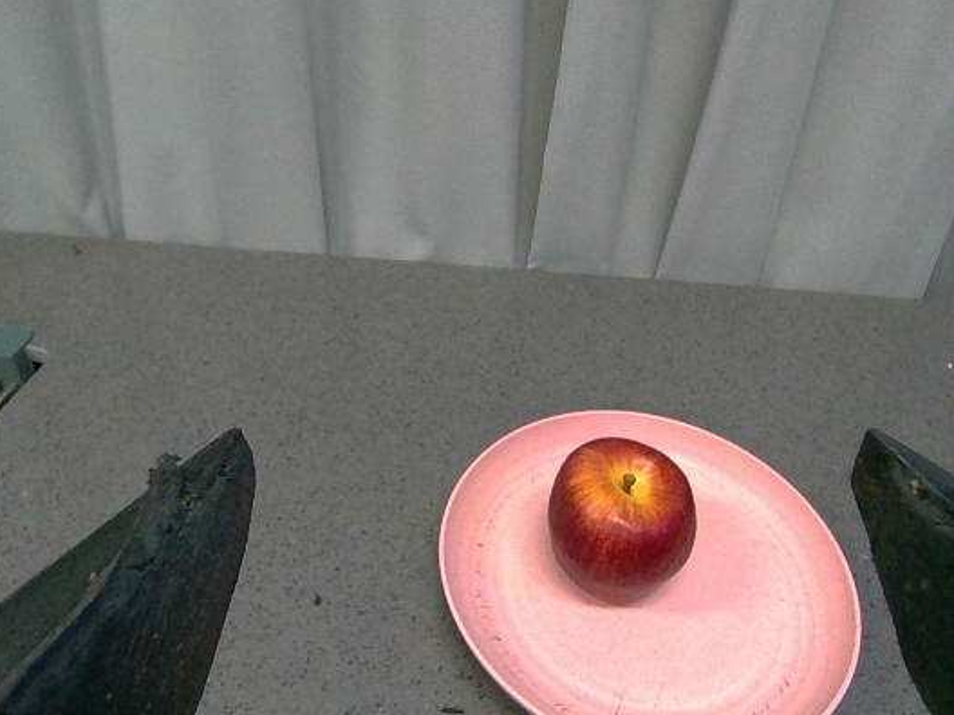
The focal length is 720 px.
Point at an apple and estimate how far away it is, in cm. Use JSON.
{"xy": [622, 513], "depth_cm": 36.1}
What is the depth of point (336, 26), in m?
0.611
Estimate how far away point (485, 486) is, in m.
0.439
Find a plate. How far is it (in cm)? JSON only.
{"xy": [739, 652], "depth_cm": 37.2}
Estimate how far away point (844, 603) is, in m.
0.381
